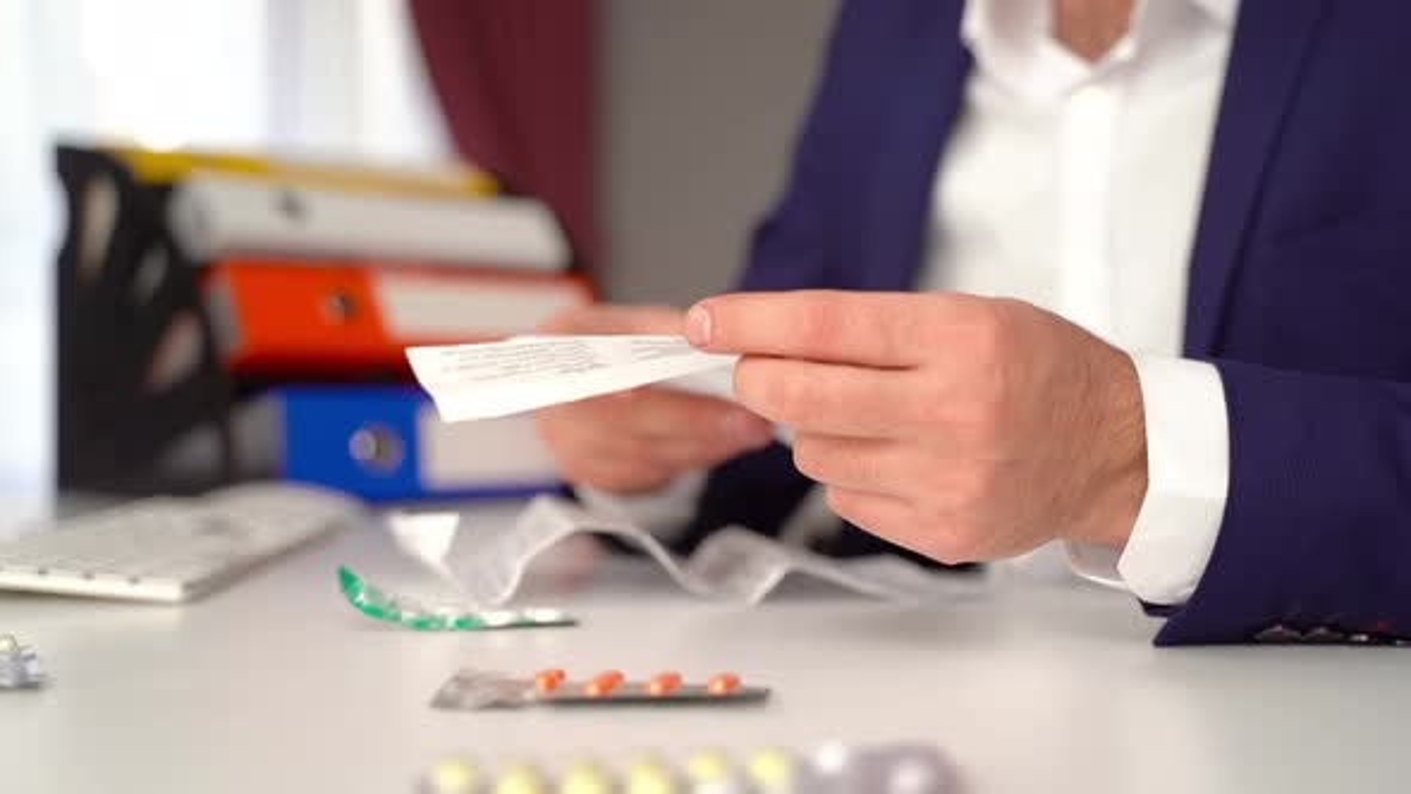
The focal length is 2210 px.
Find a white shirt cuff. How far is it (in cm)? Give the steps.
Position in the image: (1170, 486)
Edge pixels: (1146, 601), (1199, 362)
Span in pixels = √((1199 - 1146)² + (601 - 362)²) = 245 px
Physical span ≈ 7.3 cm
Depth = focal length · physical span / span in pixels = 2210 · 7.3 / 245 = 65.8 cm
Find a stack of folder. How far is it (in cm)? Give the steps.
Position in the image: (288, 324)
Edge pixels: (58, 314), (589, 300)
Span in pixels = √((589 - 58)² + (314 - 300)²) = 531 px
Physical span ≈ 30.7 cm
Depth = focal length · physical span / span in pixels = 2210 · 30.7 / 531 = 127.8 cm
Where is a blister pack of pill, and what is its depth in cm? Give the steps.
Position in the image: (591, 689)
Edge pixels: (436, 692), (768, 689)
Span in pixels = √((768 - 436)² + (692 - 689)²) = 332 px
Physical span ≈ 8.9 cm
Depth = focal length · physical span / span in pixels = 2210 · 8.9 / 332 = 59.2 cm
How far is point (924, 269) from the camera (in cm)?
107.4
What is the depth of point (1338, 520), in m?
0.665
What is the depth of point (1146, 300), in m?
0.979
